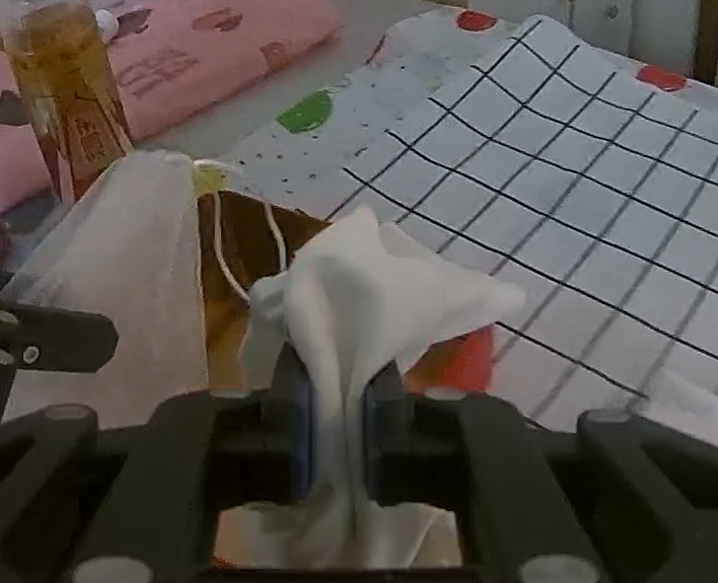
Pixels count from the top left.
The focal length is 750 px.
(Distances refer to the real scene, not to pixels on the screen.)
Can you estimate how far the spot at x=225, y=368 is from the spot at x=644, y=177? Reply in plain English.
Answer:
The spot at x=644, y=177 and the spot at x=225, y=368 sit about 309 millimetres from each other.
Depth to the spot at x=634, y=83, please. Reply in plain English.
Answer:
Looking through the camera, the spot at x=634, y=83 is about 577 millimetres away.
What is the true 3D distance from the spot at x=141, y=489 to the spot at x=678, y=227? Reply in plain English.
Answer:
A string stretched from the spot at x=141, y=489 to the spot at x=678, y=227 would measure 455 millimetres.
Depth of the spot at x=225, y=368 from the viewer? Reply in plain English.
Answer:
Measured from the camera, the spot at x=225, y=368 is 424 millimetres away.
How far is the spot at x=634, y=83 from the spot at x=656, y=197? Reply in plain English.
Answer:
The distance separating the spot at x=634, y=83 and the spot at x=656, y=197 is roughly 142 millimetres.
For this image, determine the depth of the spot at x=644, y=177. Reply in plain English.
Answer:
Seen from the camera, the spot at x=644, y=177 lies at a depth of 498 millimetres.
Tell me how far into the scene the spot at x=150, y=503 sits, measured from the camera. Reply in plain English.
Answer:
The spot at x=150, y=503 appears at a camera distance of 71 millimetres.
